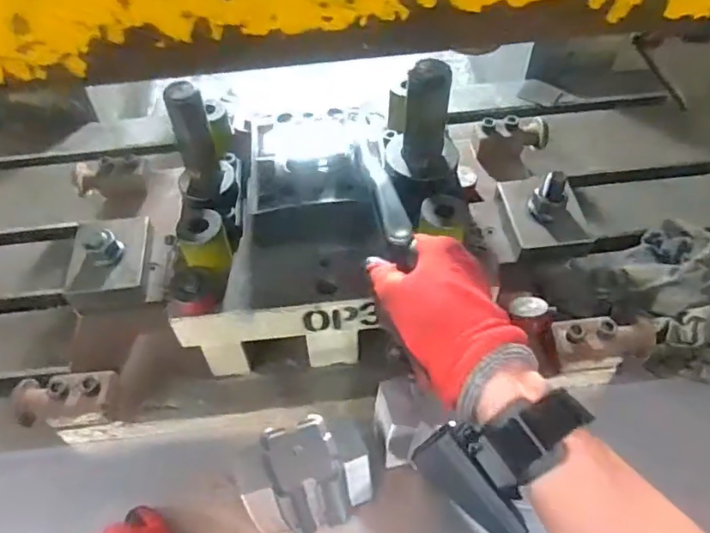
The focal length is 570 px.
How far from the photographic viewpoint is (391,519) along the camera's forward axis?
538 millimetres

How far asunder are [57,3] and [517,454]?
27.5 centimetres

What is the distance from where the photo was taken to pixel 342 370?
570 mm

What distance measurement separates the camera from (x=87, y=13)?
0.510ft

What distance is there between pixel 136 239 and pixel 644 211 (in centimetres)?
62.4

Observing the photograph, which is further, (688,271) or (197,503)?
(688,271)

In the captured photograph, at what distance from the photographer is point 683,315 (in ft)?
1.92

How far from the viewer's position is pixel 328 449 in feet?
1.50

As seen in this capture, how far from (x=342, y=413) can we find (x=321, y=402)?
22 mm

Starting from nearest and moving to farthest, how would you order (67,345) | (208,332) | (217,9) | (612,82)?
(217,9), (208,332), (67,345), (612,82)

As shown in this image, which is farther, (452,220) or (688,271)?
(688,271)

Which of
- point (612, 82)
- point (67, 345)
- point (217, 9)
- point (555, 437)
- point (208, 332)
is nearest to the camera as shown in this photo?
point (217, 9)

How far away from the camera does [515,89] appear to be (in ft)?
2.85

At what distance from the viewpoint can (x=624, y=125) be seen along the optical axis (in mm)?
878

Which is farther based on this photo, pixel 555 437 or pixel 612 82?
pixel 612 82

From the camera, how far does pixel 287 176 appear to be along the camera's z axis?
1.682 ft

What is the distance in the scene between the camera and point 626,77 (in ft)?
3.10

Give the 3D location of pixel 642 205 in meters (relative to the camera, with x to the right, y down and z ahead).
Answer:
(0.366, -0.077, 0.742)

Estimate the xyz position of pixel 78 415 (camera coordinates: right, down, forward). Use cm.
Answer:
(-25.4, 13.7, 51.2)

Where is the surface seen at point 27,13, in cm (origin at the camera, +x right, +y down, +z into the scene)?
(-9.1, -7.0, 15.4)

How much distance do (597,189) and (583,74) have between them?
10.70 inches

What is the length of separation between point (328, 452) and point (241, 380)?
0.467ft

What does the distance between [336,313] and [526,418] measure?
0.800 feet
